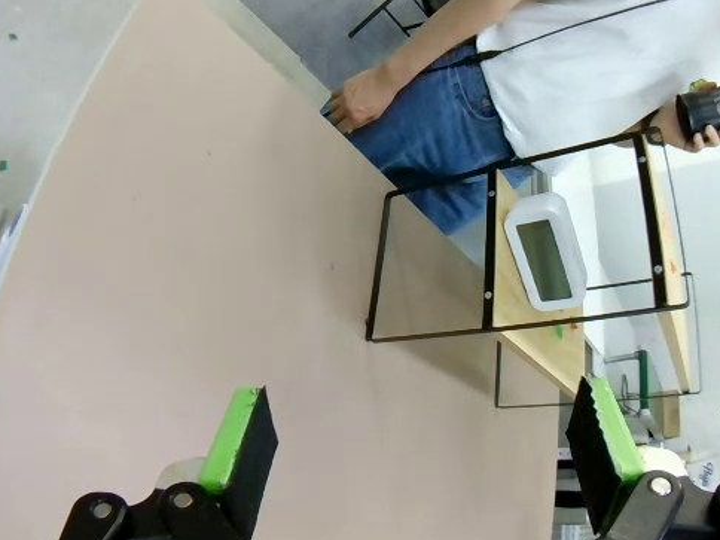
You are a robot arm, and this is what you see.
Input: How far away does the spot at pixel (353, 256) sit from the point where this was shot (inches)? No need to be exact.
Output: 25 inches
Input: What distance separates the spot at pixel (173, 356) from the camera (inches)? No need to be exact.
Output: 16 inches
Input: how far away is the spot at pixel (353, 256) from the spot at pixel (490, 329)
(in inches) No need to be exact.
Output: 7 inches
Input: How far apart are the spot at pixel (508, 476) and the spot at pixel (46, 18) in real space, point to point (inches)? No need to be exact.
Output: 61 inches
